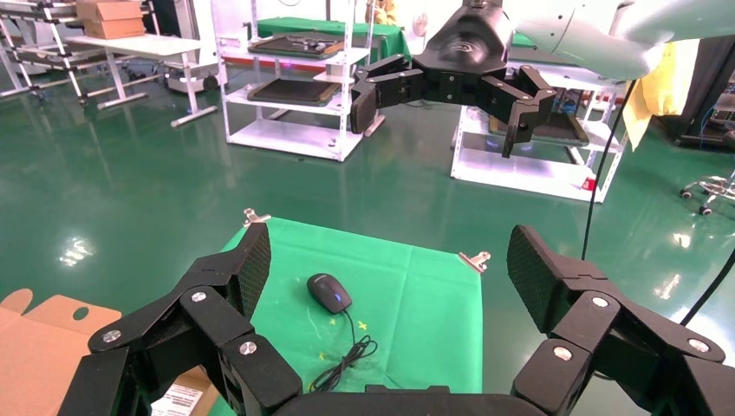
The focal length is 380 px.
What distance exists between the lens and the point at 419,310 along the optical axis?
745 millimetres

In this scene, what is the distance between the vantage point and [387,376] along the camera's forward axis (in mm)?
620

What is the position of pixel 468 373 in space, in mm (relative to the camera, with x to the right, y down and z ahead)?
(169, 273, 634)

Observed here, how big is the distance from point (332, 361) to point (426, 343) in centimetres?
17.1

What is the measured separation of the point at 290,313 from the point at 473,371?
0.35 metres

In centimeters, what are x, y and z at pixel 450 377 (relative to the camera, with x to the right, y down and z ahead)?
(13.6, 27.5, 62.6)

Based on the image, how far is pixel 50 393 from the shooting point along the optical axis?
57.0 centimetres

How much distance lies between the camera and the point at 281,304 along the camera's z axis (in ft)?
2.43

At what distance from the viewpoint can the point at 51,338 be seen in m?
0.66

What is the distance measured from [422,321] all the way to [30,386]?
2.115ft

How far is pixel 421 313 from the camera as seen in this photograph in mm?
739

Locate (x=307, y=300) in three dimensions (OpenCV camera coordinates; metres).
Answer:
(-0.122, 0.175, 0.753)

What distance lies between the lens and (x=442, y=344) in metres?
0.68

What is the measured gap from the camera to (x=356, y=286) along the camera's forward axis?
79.4 cm

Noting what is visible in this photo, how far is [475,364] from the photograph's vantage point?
2.128 ft

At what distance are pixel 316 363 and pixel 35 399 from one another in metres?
0.42
